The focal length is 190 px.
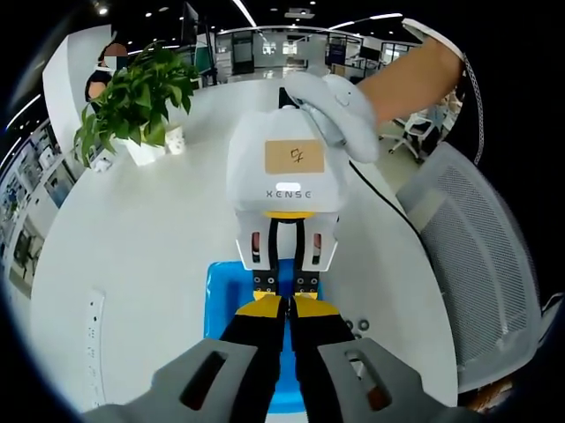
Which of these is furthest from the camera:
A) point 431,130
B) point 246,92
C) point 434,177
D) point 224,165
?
point 431,130

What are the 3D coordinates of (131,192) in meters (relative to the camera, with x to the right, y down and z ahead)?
(-0.392, -0.053, 0.349)

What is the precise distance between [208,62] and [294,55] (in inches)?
172.39

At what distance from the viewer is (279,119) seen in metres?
0.083

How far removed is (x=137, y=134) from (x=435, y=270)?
0.683 m

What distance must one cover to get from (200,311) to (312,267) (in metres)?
0.162

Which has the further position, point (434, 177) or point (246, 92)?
point (246, 92)

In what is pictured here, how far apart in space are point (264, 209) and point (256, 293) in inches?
4.06

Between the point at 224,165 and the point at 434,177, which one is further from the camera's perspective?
the point at 224,165

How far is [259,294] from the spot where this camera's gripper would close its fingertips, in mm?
52

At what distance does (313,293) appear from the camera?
0.156m

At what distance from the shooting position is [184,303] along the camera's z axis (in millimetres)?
203

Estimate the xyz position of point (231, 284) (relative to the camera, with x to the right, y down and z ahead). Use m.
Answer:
(-0.070, 0.092, 0.222)

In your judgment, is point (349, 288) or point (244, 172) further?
point (349, 288)

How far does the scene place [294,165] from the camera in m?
0.079

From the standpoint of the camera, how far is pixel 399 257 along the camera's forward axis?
9.93 inches

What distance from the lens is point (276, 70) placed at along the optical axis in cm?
413.6

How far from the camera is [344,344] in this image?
54 millimetres

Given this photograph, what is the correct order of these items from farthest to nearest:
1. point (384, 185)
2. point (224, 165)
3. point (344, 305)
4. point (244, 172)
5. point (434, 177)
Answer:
1. point (224, 165)
2. point (384, 185)
3. point (434, 177)
4. point (344, 305)
5. point (244, 172)

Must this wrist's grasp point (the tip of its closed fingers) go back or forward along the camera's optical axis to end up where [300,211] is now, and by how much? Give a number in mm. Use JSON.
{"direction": "back", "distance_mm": 29}

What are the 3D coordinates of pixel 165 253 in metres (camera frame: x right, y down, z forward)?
(-0.195, 0.065, 0.252)

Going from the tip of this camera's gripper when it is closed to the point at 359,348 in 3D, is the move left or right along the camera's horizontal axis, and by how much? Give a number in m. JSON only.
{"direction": "right", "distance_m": 0.023}

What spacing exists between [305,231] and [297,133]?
0.086 metres

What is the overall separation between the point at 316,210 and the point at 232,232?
0.729 feet

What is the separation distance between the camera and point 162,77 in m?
0.276

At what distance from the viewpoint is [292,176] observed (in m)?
0.080

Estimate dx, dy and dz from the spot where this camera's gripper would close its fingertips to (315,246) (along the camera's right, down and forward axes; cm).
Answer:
(2.1, -3.1, 3.6)
